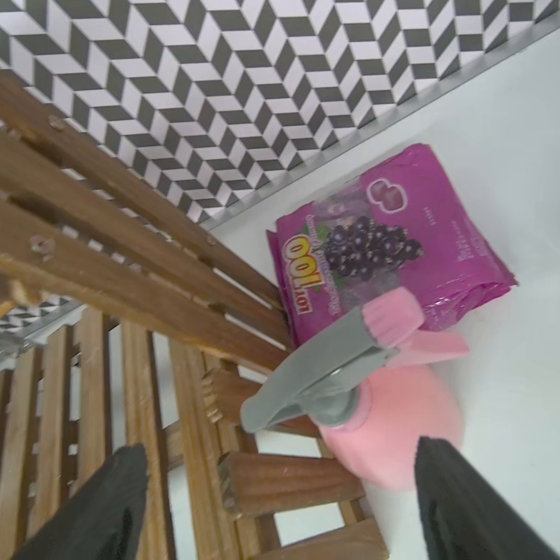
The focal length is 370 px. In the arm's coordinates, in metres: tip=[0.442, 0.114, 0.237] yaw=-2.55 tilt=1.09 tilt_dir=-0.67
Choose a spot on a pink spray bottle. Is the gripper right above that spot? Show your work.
Pink spray bottle: at (402, 432)
Spot straight below the gripper: (392, 472)
Gap right in the picture ≈ 0.009 m
Gap up in the picture ≈ 0.018 m
Picture right, in the arm's axes = (cos(yaw), sin(yaw)) = (cos(-2.55), sin(-2.55)) = (-0.830, -0.558)
Picture up, in the arm's axes = (-sin(yaw), cos(yaw)) = (0.558, -0.830)
Move = gap right * picture right + gap up * picture up = 0.009 * (-0.830, -0.558) + 0.018 * (0.558, -0.830) = (0.003, -0.020) m
New position = tip + move = (0.442, 0.114) + (0.003, -0.020) = (0.445, 0.094) m
Length of the move = sqrt(0.003^2 + (-0.020)^2) = 0.02022 m
Lined up (within 0.02 m)? 0.02022 >= 0.02, so no
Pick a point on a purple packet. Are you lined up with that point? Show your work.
Purple packet: at (385, 243)
Spot straight below the gripper: (392, 472)
Gap right in the picture ≈ 0.012 m
Gap up in the picture ≈ 0.149 m
Picture right, in the arm's axes = (cos(yaw), sin(yaw)) = (cos(-2.55), sin(-2.55)) = (-0.830, -0.558)
Picture up, in the arm's axes = (-sin(yaw), cos(yaw)) = (0.558, -0.830)
Move = gap right * picture right + gap up * picture up = 0.012 * (-0.830, -0.558) + 0.149 * (0.558, -0.830) = (0.073, -0.130) m
New position = tip + move = (0.442, 0.114) + (0.073, -0.130) = (0.515, -0.016) m
Length of the move = sqrt(0.073^2 + (-0.130)^2) = 0.149 m
Lined up (within 0.02 m)? 0.149 >= 0.02, so no
